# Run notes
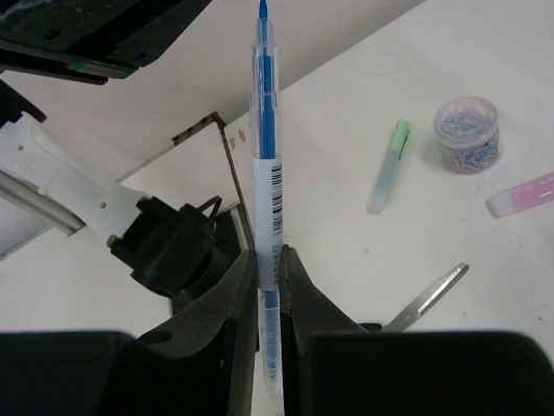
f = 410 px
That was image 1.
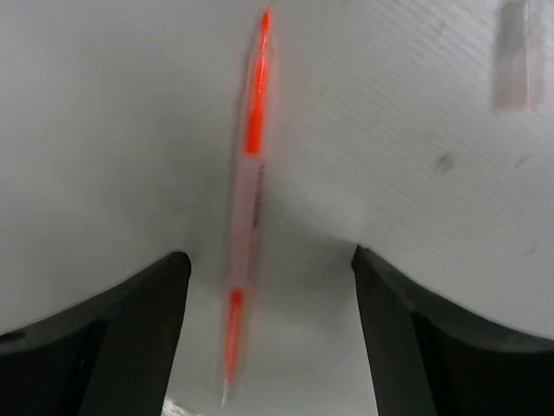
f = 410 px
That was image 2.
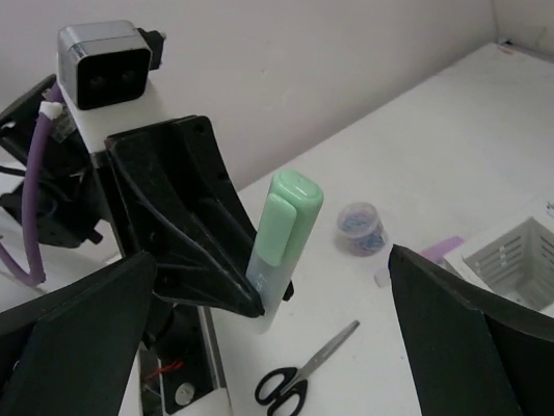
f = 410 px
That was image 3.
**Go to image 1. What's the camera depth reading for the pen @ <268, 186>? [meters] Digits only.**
0.128

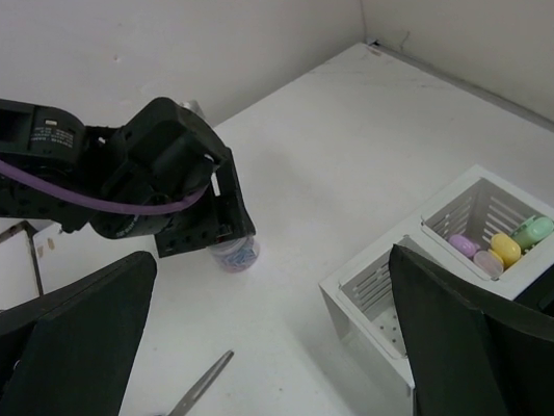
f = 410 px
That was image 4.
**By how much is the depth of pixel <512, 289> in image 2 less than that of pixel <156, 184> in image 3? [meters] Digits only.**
0.076

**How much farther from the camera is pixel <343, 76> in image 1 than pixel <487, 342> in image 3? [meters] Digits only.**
0.516

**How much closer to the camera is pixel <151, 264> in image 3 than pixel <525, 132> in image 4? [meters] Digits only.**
0.400

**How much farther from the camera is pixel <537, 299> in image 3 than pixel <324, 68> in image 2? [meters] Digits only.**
0.288

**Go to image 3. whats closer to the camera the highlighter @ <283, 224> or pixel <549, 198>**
highlighter @ <283, 224>

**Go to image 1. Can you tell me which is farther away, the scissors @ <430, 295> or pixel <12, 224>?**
pixel <12, 224>

